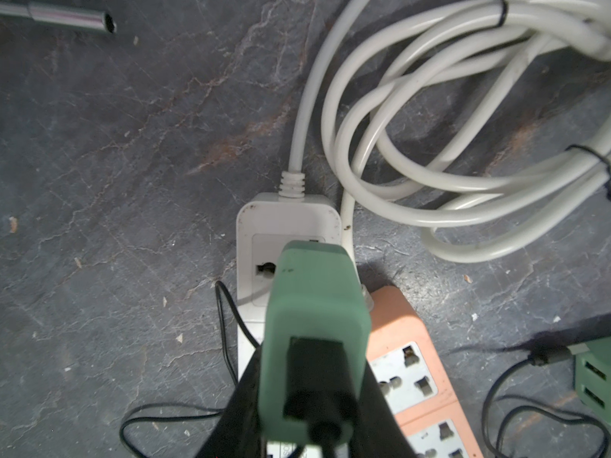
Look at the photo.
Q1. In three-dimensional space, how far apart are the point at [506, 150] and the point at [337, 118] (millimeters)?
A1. 96

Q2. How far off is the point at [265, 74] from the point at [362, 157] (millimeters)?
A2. 65

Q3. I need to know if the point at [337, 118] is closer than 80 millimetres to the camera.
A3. no

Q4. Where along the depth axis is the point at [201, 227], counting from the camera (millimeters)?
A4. 148

